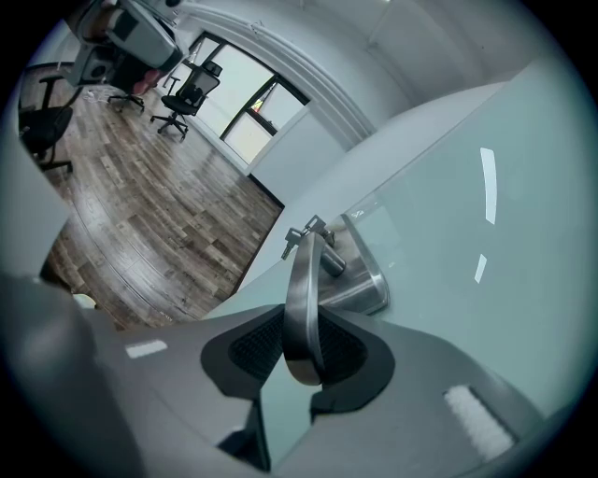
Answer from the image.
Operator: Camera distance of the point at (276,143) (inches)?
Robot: 77 inches
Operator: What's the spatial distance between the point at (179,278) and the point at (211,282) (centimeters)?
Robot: 23 centimeters
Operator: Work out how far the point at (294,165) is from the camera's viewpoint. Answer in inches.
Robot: 83 inches
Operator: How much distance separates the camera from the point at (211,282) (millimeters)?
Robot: 924 millimeters
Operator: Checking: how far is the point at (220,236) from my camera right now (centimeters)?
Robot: 121 centimeters
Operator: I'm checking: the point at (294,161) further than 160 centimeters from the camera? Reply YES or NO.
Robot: YES
